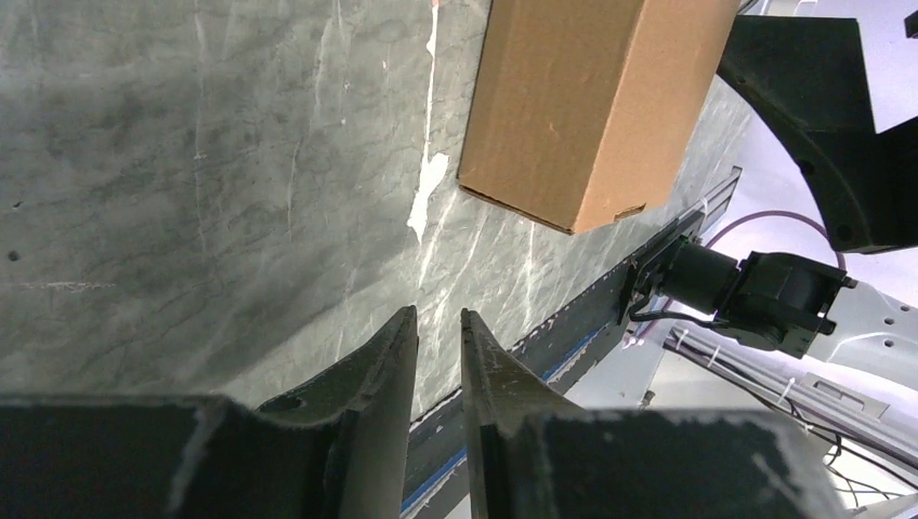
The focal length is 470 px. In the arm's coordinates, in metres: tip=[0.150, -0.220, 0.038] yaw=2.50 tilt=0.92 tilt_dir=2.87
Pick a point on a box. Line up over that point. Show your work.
Box: at (598, 70)
Spot straight below the gripper: (375, 281)
Gap right in the image ~ 0.054 m
Gap up in the image ~ 0.068 m
Image right, in the arm's axes = (cos(yaw), sin(yaw)) = (cos(2.50), sin(2.50)) = (-0.801, 0.598)
Image up, in the arm's axes = (-sin(yaw), cos(yaw)) = (-0.598, -0.801)
Move = gap right * image right + gap up * image up = 0.054 * (-0.801, 0.598) + 0.068 * (-0.598, -0.801) = (-0.084, -0.022) m
New position = tip + move = (0.150, -0.220) + (-0.084, -0.022) = (0.066, -0.242) m
Distance to move = sqrt((-0.084)**2 + (-0.022)**2) = 0.087 m
Lined up already (within 0.02 m)? 0.087 >= 0.02, so no
